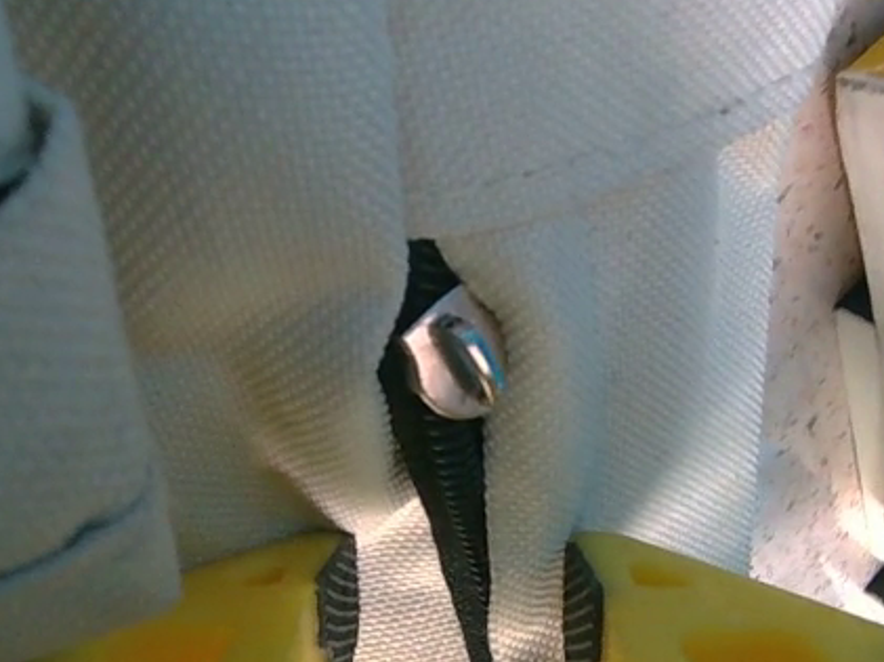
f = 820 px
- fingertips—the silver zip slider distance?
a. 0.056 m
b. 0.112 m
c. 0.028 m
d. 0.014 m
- c
